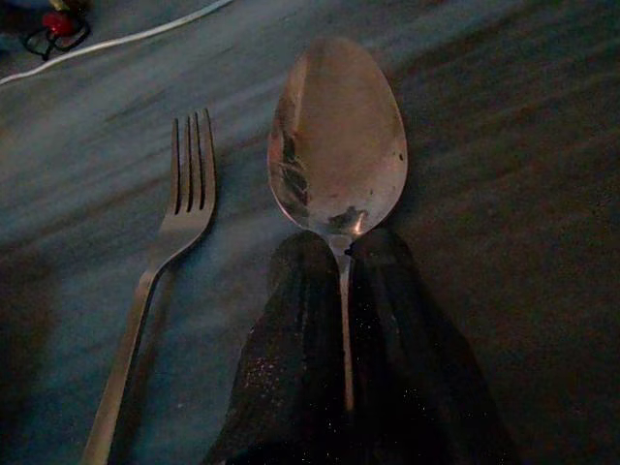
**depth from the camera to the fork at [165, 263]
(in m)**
0.124m

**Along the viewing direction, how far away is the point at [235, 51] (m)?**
0.196m

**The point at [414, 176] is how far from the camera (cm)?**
11.1cm

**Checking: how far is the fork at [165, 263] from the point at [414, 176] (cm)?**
8.0cm

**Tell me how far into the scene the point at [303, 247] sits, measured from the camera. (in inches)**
3.6in

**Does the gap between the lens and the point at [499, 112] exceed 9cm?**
yep

